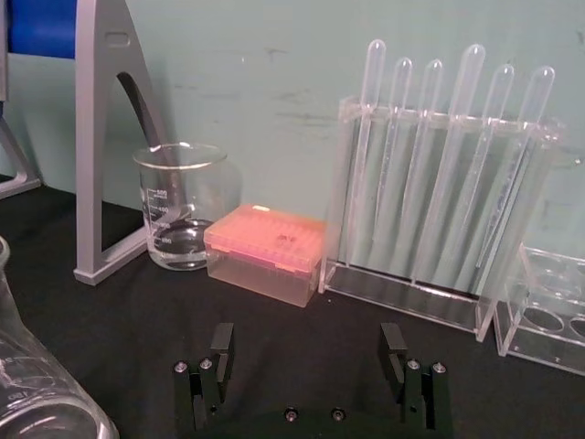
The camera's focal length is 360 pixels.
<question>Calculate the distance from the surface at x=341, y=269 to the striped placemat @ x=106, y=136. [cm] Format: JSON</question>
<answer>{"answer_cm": null}</answer>
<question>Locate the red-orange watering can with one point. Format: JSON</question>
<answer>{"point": null}</answer>
